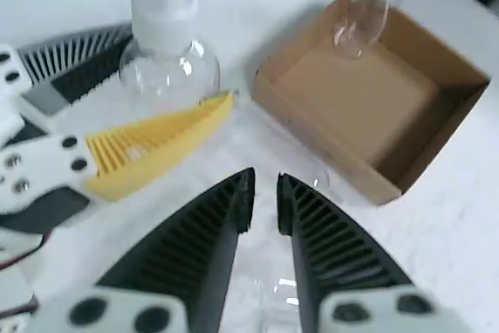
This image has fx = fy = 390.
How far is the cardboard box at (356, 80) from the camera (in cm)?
36.6
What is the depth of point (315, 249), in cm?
9.6
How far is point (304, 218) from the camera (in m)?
0.110
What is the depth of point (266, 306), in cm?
31.6
